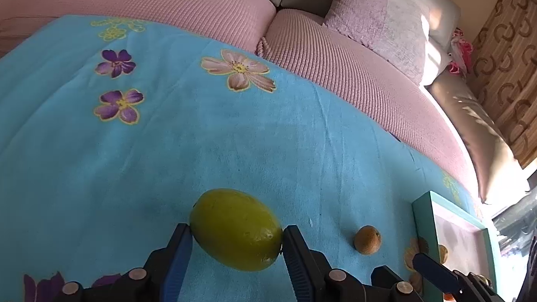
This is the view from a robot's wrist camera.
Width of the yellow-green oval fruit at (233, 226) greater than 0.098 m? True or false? false
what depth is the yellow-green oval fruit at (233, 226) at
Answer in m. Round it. approximately 0.10 m
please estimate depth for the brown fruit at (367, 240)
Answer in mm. approximately 163 mm
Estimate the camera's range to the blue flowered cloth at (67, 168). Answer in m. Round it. approximately 0.13 m
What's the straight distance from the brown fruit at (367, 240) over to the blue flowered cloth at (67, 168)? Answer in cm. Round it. approximately 23 cm
